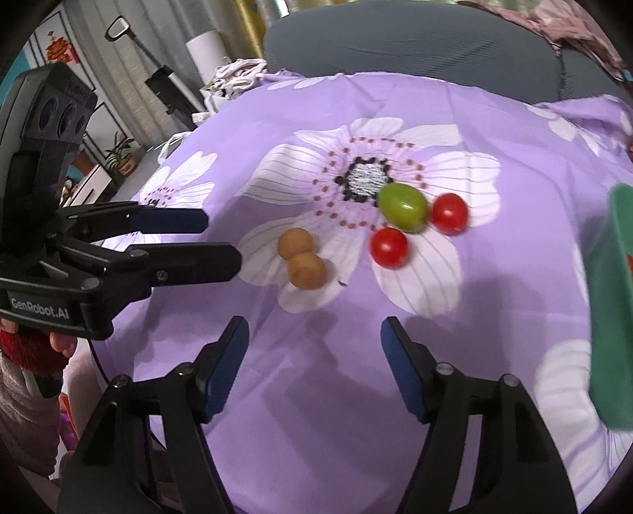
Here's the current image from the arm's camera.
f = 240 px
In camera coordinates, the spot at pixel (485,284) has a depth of 13.6 centimetres.
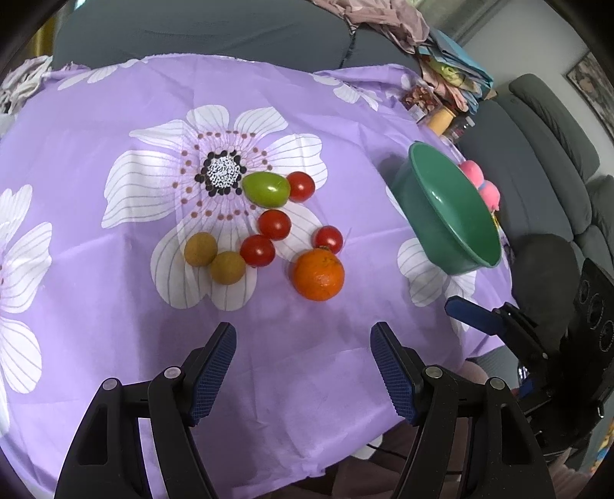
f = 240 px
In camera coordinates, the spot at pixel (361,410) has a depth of 14.5 centimetres.
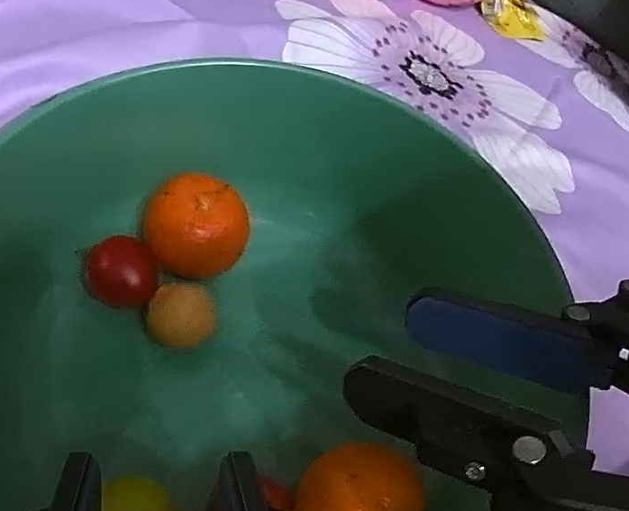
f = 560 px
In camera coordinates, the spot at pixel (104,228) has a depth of 21.3 centimetres.
